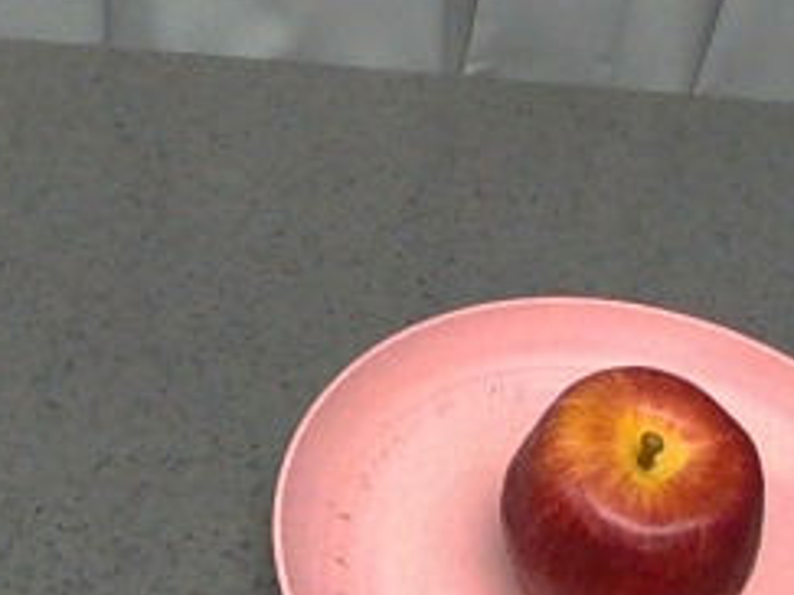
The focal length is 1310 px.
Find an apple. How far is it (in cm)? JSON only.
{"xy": [632, 508], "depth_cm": 37.4}
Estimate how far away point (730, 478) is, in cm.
38.1
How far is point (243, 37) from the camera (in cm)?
73.6
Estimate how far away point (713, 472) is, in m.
0.38
